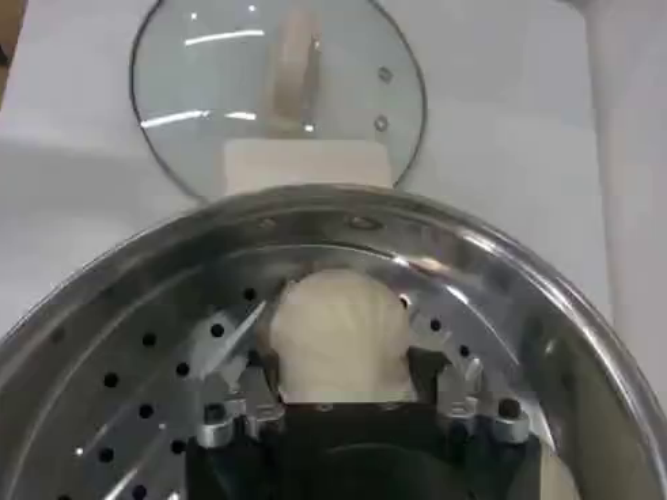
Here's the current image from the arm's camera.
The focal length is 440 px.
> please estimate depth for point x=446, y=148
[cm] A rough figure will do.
About 46cm from the camera.
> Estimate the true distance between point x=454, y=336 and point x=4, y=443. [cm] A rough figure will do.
21cm or so.
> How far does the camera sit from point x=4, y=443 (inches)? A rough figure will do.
Maybe 7in.
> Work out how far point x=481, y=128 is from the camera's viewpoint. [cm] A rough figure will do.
The camera is 47cm from point x=481, y=128.
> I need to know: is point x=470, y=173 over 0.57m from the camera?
nope
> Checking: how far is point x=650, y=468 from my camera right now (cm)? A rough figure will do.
Its depth is about 19cm.
